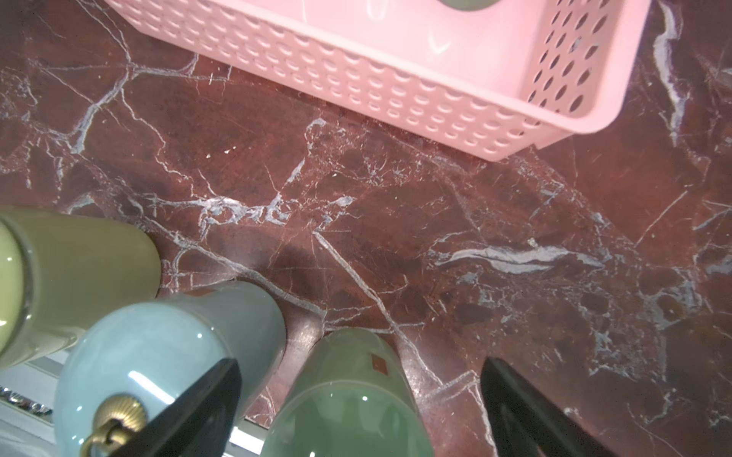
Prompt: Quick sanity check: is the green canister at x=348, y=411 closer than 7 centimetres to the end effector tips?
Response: Yes

